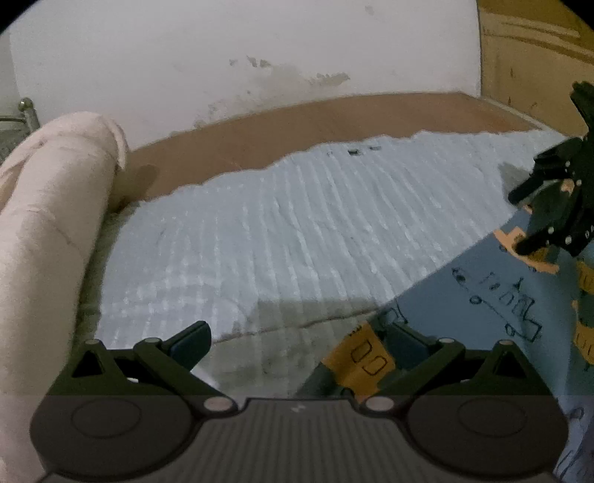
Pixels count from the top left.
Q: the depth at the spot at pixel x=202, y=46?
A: 81.5 cm.
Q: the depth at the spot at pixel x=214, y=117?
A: 103.6 cm.
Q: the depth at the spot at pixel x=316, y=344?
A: 17.8 cm.
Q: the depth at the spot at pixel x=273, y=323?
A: 19.9 cm.
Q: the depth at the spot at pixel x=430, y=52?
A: 88.6 cm.
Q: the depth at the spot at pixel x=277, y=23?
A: 79.3 cm.
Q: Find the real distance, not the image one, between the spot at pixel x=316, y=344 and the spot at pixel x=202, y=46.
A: 117.3 cm.
